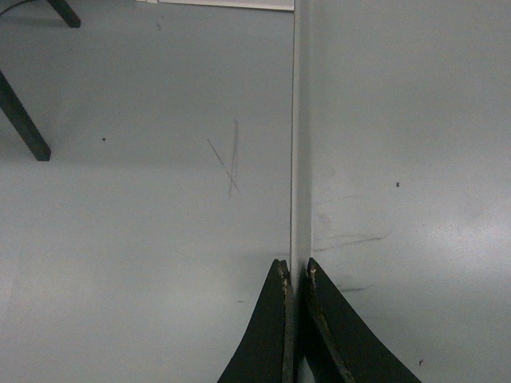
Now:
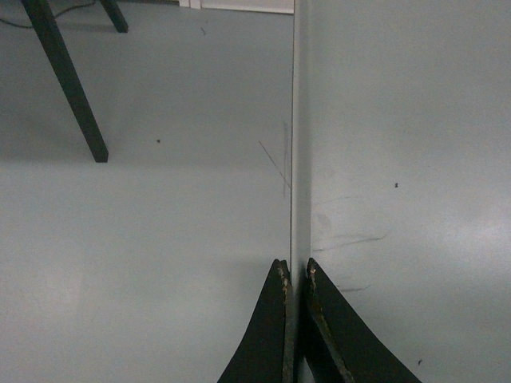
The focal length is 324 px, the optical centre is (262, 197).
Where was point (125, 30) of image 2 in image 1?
[76, 25]
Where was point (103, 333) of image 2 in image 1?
[33, 336]
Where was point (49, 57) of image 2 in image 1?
out of view
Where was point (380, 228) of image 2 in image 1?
moved
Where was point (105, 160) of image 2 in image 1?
[47, 159]
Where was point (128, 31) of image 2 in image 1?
[78, 26]
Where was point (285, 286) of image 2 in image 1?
on the gripper
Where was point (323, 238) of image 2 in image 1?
moved
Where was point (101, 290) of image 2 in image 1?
[34, 291]
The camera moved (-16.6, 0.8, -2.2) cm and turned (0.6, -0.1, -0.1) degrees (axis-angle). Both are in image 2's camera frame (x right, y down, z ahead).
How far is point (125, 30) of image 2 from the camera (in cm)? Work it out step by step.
In image 1: (76, 25)
Lens distortion: small
Corrected for the turn = (76, 25) rotated by (-0.6, 0.1, 0.1) degrees = (78, 29)
Disparity in x = 78 − 125 = -47 px
Pixels from centre = 78 − 262 = -184 px
Depth = (focal length × move right − pixels from centre × move ahead) / disparity = (324 × (-16.6) − (-184) × (-2.2)) / (-47) = (-5378.4 − 404.8) / (-47) = -5783.2 / (-47) = 123.0 cm
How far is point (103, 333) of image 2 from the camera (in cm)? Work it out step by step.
In image 1: (33, 336)
Lens distortion: small
Corrected for the turn = (33, 336) rotated by (-0.6, 0.1, 0.1) degrees = (33, 339)
Disparity in x = 33 − 103 = -70 px
Pixels from centre = 33 − 262 = -229 px
Depth = (focal length × move right − pixels from centre × move ahead) / disparity = (324 × (-16.6) − (-229) × (-2.2)) / (-70) = (-5378.4 − 503.8) / (-70) = -5882.2 / (-70) = 84.0 cm
